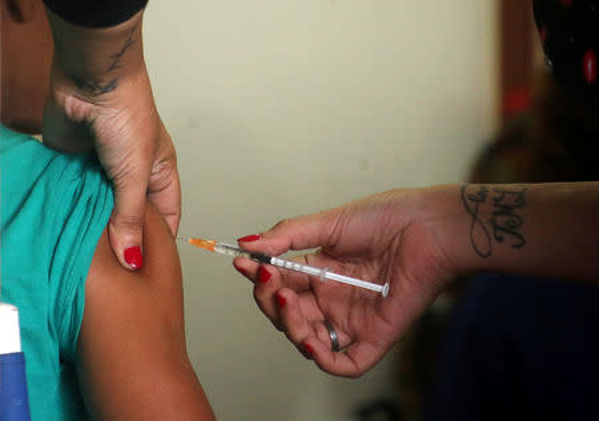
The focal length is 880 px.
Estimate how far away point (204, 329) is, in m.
0.729
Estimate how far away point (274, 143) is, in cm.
75.3
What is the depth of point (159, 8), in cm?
66.1
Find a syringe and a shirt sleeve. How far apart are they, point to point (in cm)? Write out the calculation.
Syringe: pixel (284, 263), depth ≈ 54.3 cm
Shirt sleeve: pixel (73, 237), depth ≈ 50.6 cm
Offset in the image plane ≈ 12.2 cm
Depth offset = 54.3 − 50.6 = 3.7 cm
Total distance = √(offset in the image plane² + depth offset²) = √(12.2² + 3.7²) = 12.7 cm
